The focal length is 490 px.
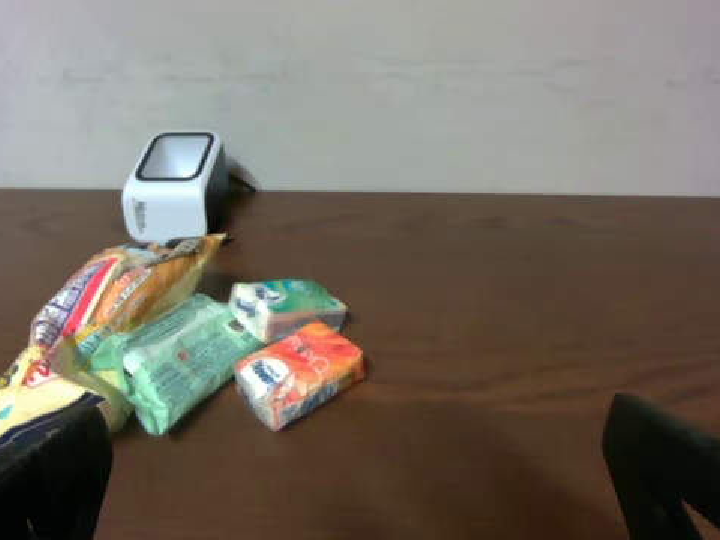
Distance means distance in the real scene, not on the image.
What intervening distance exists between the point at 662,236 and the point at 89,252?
23.04 inches

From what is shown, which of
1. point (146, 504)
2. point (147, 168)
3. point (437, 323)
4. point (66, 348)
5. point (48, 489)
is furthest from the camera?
point (147, 168)

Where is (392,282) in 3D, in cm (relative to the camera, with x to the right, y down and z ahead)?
(2.8, 1.1, 43.5)

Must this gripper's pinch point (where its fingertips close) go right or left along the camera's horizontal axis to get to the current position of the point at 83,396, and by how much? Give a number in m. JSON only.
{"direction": "left", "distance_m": 0.141}

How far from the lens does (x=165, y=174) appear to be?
0.505 meters

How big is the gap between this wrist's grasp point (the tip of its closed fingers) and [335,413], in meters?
0.221

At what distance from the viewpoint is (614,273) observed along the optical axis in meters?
0.439

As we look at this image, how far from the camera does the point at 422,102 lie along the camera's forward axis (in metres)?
0.557

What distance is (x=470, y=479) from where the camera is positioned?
0.878 ft

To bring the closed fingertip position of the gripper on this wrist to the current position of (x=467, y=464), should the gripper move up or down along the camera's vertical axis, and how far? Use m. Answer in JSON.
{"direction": "down", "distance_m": 0.075}

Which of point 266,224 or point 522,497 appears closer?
point 522,497

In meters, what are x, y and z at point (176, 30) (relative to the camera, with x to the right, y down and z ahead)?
(-0.207, -0.269, 0.536)

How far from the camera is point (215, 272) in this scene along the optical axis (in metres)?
0.456

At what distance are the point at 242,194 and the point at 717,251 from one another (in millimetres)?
517

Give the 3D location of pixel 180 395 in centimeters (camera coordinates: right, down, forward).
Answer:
(-10.8, 7.6, 29.0)

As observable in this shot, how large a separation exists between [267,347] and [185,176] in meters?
0.263

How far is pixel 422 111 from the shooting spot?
563 millimetres

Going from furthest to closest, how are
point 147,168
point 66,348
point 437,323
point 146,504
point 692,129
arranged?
1. point 692,129
2. point 147,168
3. point 437,323
4. point 66,348
5. point 146,504

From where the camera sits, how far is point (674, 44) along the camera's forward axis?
1.679 feet

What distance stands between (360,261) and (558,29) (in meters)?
0.324

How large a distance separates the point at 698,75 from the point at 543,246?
262 millimetres

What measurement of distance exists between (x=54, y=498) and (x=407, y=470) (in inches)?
8.86

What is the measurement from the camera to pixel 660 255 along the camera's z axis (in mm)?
466

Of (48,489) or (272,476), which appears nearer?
(48,489)

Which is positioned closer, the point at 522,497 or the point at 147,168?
the point at 522,497

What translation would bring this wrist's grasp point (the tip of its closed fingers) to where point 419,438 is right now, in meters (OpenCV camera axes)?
(0.038, 0.066, 0.196)

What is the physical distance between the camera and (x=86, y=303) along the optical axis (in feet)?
1.022
